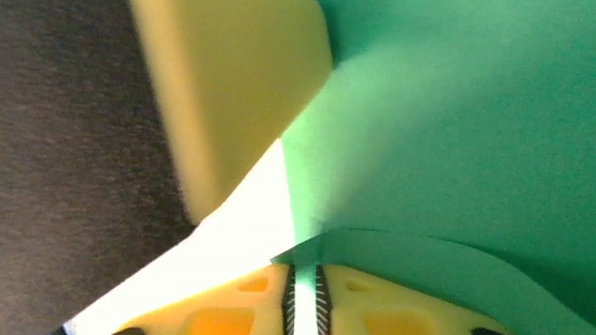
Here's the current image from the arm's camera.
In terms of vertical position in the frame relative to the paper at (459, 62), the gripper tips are further down.
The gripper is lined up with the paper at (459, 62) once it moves 0.024 m to the right and 0.053 m up.
